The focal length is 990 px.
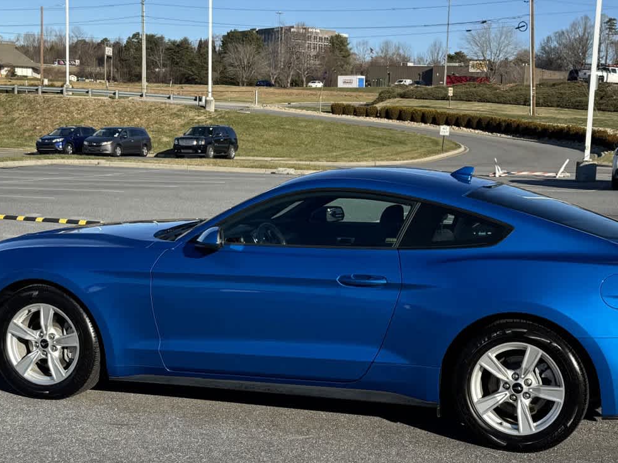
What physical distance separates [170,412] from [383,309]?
1.56 meters

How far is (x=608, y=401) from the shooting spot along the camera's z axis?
5.17 meters

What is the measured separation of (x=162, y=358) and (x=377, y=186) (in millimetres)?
1640

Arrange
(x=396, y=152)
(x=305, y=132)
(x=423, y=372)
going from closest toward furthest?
1. (x=423, y=372)
2. (x=396, y=152)
3. (x=305, y=132)

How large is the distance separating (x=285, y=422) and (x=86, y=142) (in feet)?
135

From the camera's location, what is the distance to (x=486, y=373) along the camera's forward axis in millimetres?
5342

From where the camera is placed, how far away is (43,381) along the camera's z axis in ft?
20.6

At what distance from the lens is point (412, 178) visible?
5.96 m

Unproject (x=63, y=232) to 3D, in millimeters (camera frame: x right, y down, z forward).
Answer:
(-1636, 9, 6685)

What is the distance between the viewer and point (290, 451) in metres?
5.34

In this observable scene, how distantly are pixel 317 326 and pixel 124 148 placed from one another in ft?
140

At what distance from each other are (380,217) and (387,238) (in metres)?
0.17

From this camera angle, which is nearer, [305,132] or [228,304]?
[228,304]

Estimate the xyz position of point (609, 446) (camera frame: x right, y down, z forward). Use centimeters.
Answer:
(169, 121, 545)

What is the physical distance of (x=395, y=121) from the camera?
76.9m

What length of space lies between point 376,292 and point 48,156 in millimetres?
40279

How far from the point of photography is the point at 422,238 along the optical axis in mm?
5577

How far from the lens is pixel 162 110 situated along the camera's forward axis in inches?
2745

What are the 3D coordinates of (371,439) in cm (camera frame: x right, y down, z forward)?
(36, 118, 557)

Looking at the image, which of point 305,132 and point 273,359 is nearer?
point 273,359

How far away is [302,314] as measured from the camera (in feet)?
18.4

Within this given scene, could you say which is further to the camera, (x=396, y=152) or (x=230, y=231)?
(x=396, y=152)

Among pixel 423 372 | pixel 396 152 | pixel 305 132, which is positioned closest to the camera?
pixel 423 372
